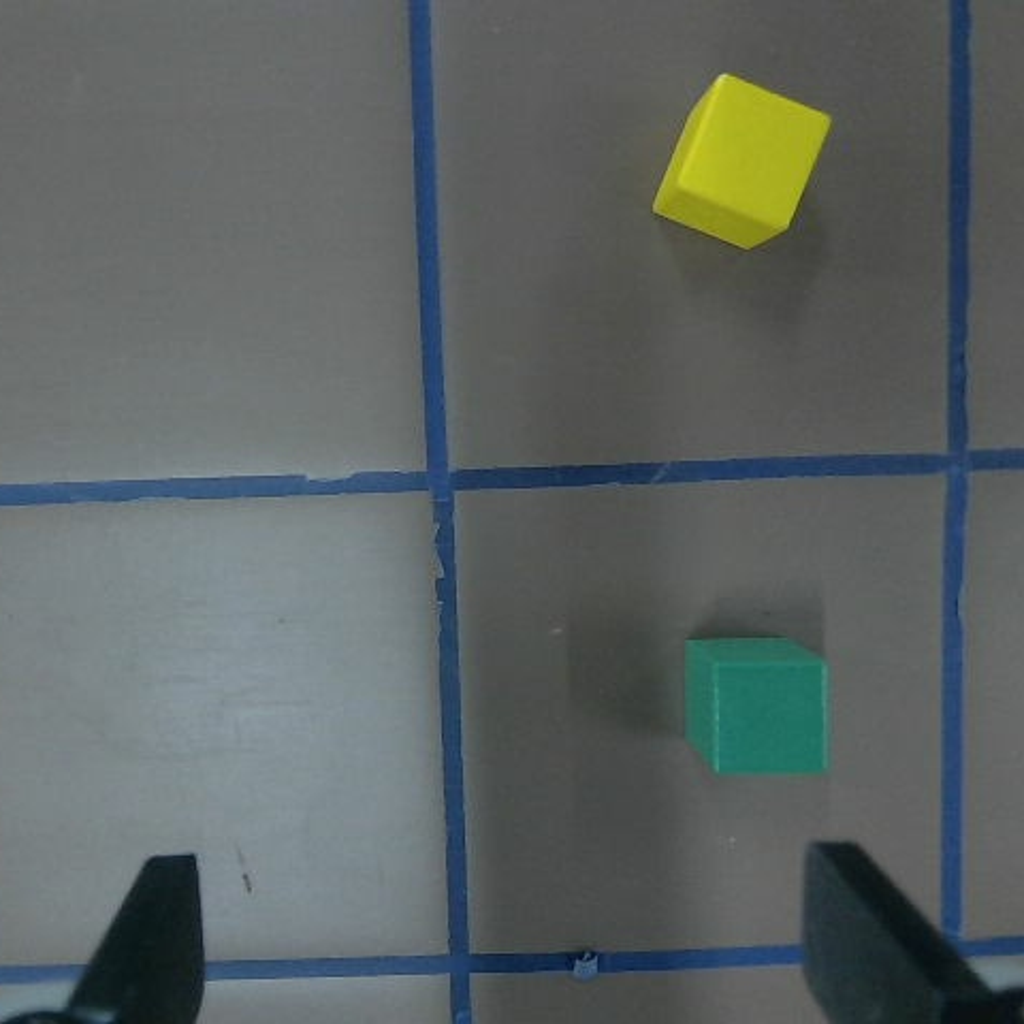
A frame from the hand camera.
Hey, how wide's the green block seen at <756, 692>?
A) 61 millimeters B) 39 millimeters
A
